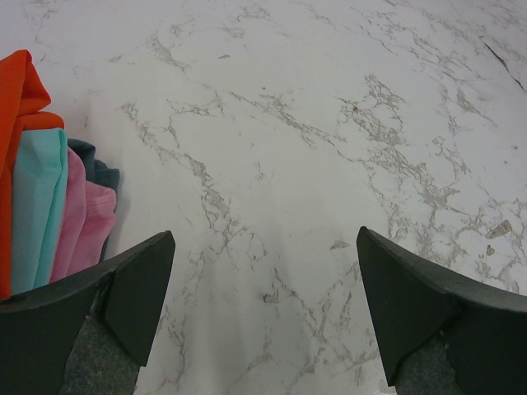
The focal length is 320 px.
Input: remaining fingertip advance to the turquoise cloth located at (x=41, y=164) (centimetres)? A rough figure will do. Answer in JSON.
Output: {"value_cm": 4}
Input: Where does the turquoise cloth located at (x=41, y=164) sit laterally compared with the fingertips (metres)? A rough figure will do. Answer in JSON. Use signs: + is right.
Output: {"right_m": -0.12}
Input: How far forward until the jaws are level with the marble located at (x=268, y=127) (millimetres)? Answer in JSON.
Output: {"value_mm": 150}
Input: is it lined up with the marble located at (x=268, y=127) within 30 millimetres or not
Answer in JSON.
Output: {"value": false}
